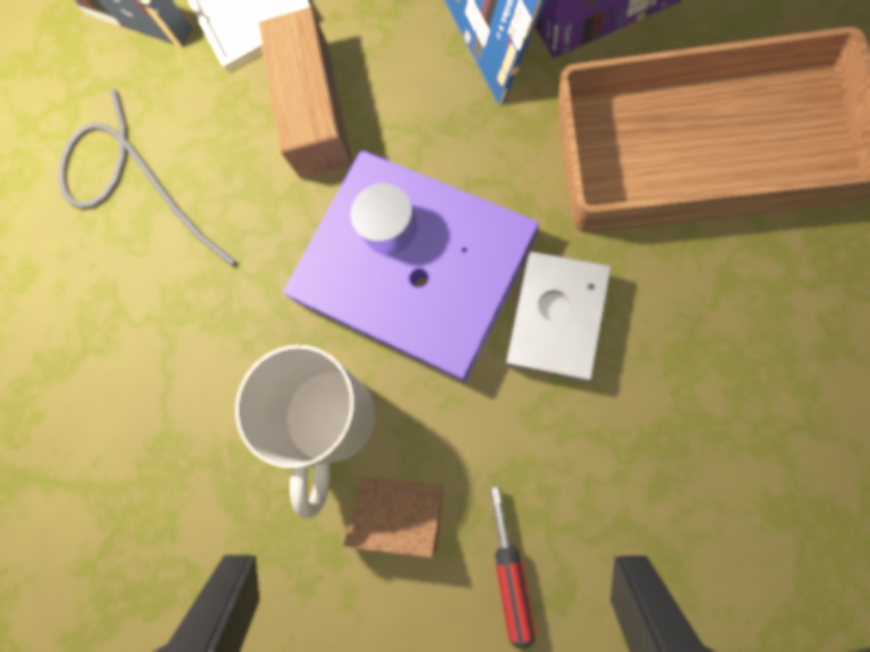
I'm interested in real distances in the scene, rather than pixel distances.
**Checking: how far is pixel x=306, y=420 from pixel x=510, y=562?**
169 mm

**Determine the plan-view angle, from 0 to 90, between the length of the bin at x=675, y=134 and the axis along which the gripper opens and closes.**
4°

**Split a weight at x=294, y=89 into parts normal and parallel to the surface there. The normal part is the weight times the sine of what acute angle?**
90°

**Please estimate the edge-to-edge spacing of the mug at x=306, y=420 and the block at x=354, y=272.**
29 mm

